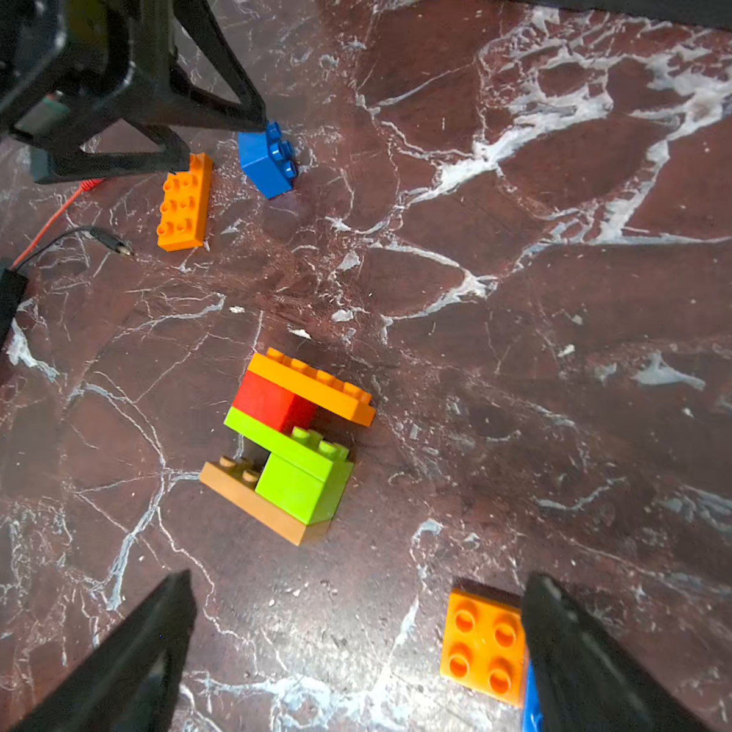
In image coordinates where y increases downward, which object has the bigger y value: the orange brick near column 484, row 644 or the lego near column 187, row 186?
the orange brick
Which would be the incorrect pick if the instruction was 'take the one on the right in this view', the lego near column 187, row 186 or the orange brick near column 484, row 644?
the lego
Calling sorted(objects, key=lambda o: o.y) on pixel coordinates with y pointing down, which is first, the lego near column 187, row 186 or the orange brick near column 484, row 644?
the lego
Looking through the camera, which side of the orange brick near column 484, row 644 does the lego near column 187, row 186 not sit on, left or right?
right
